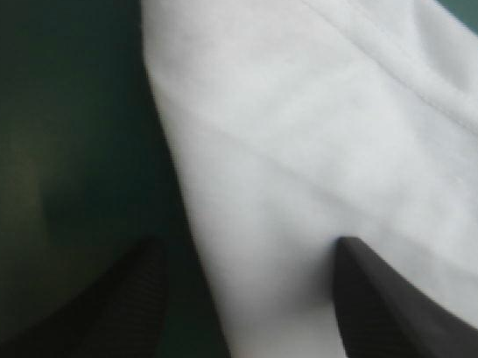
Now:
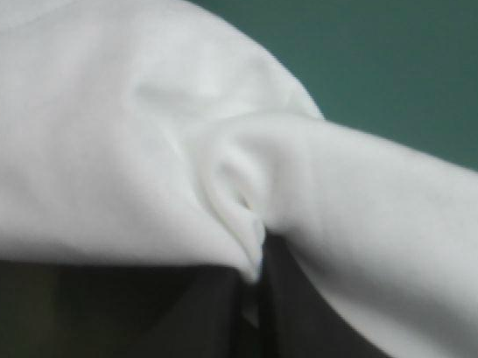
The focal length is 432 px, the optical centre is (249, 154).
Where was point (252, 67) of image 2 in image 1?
out of view
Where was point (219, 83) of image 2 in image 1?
out of view
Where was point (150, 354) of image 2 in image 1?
on the gripper
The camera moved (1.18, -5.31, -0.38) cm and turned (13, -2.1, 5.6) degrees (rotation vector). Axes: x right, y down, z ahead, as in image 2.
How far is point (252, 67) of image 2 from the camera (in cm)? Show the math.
In image 1: out of view, so can't triangulate
Depth ≈ 12.0 cm
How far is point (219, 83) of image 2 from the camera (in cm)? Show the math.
In image 1: out of view, so can't triangulate
Depth ≈ 11.9 cm
